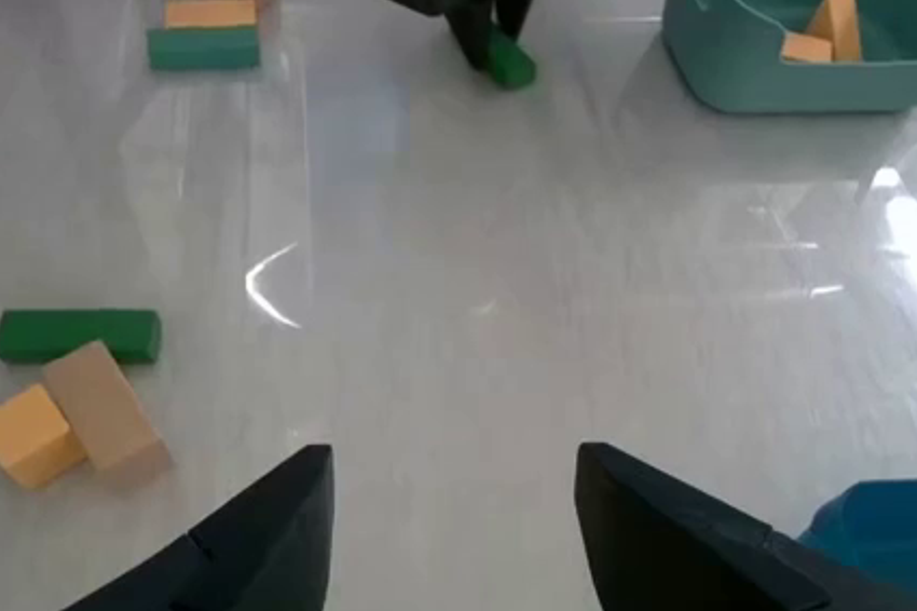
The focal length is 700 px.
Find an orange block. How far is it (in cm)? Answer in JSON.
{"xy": [833, 24], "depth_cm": 48.9}
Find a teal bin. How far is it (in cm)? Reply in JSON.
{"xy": [728, 14], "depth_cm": 42.3}
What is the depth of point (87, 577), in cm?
29.4
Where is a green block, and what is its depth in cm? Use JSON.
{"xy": [37, 333], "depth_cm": 33.6}
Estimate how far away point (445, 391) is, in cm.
35.2
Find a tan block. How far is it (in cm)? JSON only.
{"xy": [24, 428], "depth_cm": 29.4}
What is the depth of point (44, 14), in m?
0.485
